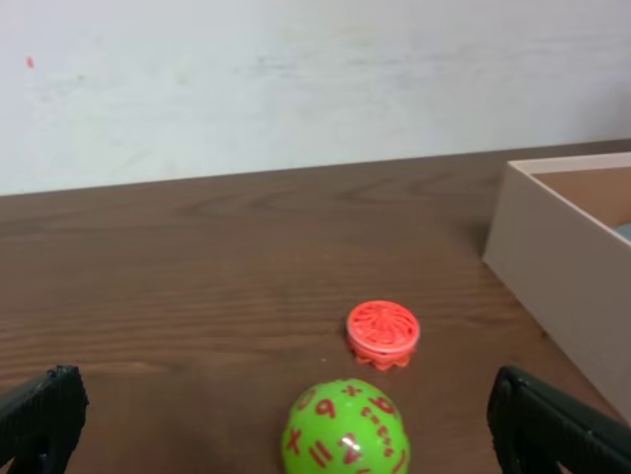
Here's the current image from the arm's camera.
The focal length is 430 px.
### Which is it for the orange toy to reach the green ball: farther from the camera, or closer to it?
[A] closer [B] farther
A

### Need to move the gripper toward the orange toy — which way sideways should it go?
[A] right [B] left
A

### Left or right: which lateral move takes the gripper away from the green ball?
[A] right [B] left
B

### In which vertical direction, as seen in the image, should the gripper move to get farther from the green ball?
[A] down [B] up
B

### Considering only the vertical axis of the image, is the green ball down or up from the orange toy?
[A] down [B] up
A

